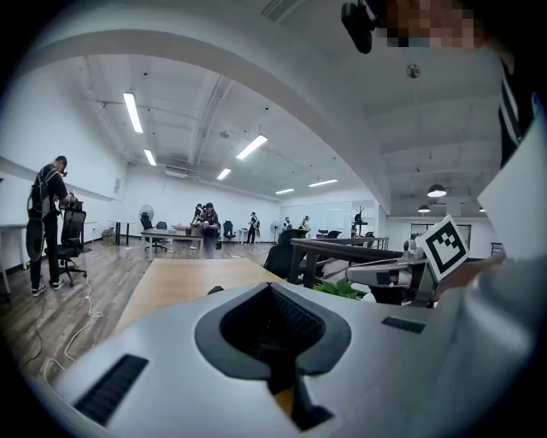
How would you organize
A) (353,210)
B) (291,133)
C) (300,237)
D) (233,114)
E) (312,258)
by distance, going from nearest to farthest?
1. (312,258)
2. (300,237)
3. (233,114)
4. (291,133)
5. (353,210)

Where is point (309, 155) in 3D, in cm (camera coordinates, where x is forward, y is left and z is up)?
(425.7, -133.1, 228.6)

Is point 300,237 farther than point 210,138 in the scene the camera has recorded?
No

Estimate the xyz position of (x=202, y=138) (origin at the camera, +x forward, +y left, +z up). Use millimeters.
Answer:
(3322, 2157, 2502)

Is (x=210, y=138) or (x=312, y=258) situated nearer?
(x=312, y=258)

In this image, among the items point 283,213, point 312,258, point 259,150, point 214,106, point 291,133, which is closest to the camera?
point 312,258

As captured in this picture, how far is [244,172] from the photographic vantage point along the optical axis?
6052mm

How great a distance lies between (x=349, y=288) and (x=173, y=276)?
874 millimetres

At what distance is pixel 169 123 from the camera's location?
7.870ft

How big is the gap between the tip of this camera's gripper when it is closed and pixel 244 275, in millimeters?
805

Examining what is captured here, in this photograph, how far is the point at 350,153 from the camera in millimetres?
1558

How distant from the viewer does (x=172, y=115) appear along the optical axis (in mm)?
2166

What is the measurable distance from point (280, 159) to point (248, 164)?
1476 millimetres

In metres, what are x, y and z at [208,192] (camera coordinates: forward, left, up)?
(5.665, 3.057, 1.230)

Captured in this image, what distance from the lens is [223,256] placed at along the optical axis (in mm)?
4017

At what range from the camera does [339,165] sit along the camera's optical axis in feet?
15.065

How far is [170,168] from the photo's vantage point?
4.246 metres

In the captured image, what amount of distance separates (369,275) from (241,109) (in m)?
3.638

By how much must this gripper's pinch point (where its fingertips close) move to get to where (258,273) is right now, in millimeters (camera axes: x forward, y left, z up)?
(771, 110, -338)

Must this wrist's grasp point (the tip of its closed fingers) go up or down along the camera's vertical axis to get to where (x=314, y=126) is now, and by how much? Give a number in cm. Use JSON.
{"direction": "up", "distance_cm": 105.3}

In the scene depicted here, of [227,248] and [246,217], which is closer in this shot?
[227,248]

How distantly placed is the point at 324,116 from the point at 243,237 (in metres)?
6.206

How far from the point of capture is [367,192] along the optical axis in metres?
4.761

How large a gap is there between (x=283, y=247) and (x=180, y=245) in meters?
4.827

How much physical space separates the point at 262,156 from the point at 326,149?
7.609 ft

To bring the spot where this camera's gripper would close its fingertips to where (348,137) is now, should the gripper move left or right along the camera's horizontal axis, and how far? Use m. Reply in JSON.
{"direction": "right", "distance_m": 0.989}

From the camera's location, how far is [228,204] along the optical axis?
6307 millimetres
